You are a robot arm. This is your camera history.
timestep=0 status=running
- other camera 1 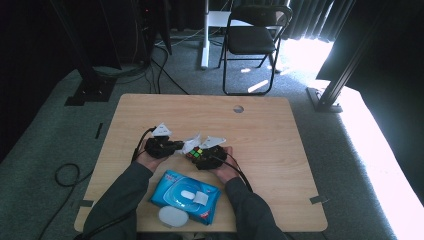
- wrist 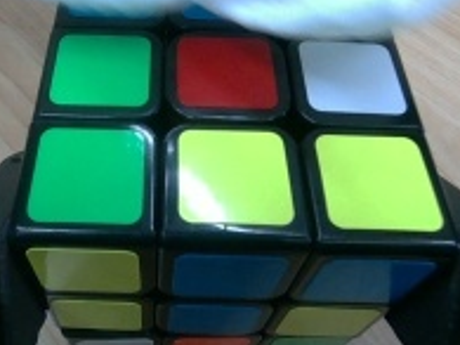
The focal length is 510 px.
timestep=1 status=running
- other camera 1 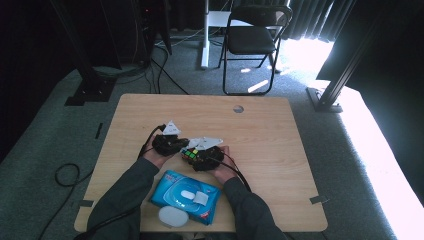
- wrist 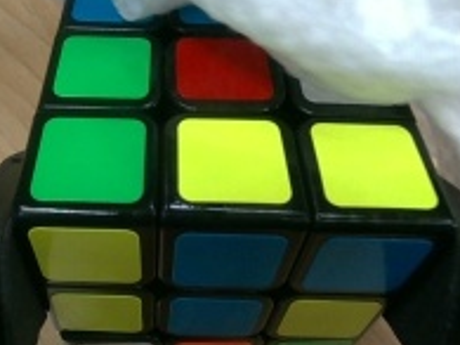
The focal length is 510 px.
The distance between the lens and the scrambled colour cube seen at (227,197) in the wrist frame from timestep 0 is 6 centimetres.
